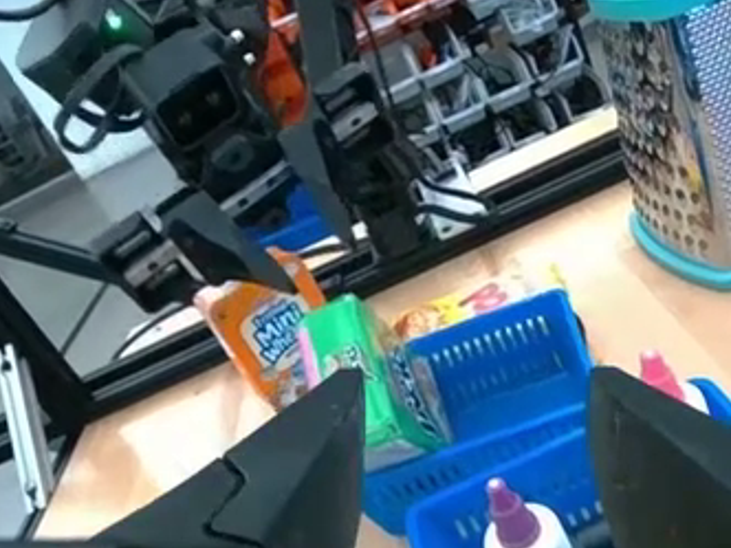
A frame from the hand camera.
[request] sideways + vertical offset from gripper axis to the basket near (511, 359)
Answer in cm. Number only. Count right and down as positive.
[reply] [5.4, 14.4]
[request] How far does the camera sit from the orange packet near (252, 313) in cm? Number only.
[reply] 48.6
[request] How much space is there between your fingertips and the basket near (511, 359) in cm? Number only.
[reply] 32.6
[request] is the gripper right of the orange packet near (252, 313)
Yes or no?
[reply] Yes.
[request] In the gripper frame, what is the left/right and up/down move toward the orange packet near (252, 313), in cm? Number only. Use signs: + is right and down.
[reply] [-11.6, 14.1]
